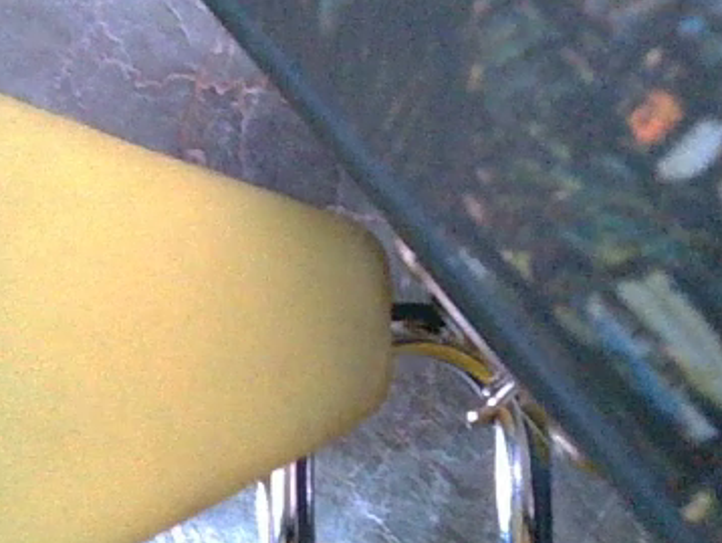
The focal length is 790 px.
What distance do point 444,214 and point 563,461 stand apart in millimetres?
75

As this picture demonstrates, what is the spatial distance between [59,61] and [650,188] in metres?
0.141

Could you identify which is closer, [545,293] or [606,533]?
[545,293]

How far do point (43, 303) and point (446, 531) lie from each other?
83mm

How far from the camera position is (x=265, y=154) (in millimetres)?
136

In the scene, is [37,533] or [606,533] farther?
[606,533]

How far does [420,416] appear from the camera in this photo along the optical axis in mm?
118

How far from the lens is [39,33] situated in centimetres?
15.9

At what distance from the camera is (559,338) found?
0.138ft

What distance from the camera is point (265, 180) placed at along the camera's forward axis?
13.5 cm

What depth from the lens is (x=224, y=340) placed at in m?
0.051

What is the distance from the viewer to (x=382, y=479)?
0.385 feet

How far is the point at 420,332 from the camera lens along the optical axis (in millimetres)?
89

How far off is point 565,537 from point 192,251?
7.9 centimetres

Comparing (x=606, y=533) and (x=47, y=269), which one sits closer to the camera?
(x=47, y=269)

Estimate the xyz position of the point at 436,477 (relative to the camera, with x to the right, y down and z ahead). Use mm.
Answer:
(11, 30, 115)

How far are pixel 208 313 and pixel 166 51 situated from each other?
0.109 metres

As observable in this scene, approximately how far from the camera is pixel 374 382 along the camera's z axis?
2.41 inches

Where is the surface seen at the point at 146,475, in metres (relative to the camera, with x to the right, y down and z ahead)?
(-0.014, 0.013, 0.048)

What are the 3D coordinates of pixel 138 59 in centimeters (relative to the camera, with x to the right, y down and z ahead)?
(-4.2, -4.0, 14.9)
